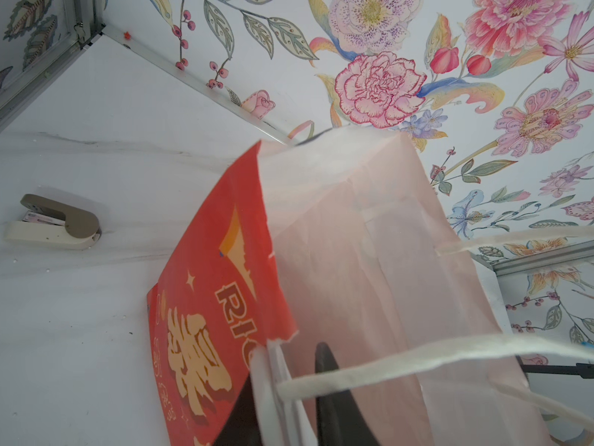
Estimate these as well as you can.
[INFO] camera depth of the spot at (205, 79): 437 mm
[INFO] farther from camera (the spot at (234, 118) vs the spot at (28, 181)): The spot at (234, 118)
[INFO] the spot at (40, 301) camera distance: 227 mm
